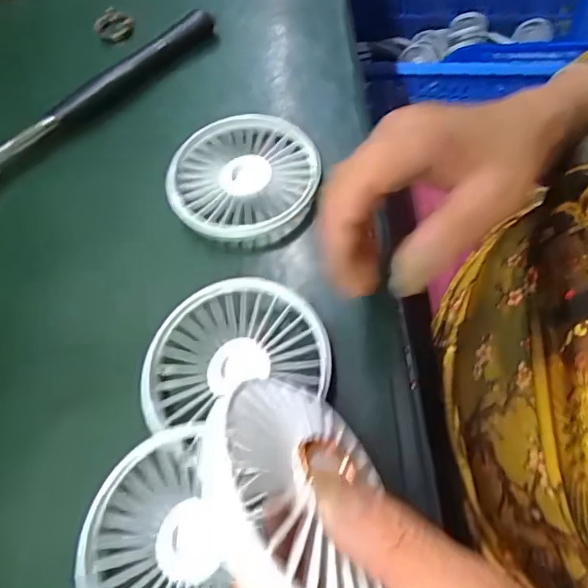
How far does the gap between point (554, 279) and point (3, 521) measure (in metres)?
0.296

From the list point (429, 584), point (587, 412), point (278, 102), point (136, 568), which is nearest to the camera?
point (429, 584)

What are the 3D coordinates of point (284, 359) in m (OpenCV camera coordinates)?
(-0.002, 0.030, 0.274)

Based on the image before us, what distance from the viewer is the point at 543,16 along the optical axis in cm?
106.0

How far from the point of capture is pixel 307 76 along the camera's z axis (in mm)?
349

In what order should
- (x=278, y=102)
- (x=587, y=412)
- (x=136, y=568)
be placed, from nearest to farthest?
(x=587, y=412), (x=136, y=568), (x=278, y=102)

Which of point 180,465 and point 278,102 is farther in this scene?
point 278,102

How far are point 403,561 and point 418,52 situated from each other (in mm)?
1251

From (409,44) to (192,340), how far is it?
1.140 m

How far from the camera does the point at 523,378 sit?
28.7 centimetres

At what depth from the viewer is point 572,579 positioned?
10.62 inches

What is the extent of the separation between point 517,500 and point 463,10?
1166mm

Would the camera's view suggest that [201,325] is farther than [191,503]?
Yes

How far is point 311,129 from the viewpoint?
0.328 metres

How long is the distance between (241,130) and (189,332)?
0.137 metres

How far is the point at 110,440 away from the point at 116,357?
42 millimetres

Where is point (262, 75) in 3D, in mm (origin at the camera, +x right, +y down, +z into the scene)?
(-22, -161, 354)

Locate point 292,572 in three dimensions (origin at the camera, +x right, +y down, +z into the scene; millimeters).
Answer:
(2, 74, 158)

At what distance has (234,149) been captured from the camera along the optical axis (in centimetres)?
33.4

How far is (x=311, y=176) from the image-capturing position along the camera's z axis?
31.1 cm

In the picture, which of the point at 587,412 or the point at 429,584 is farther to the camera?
the point at 587,412

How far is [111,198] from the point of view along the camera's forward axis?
1.155 feet

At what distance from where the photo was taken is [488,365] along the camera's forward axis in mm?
310
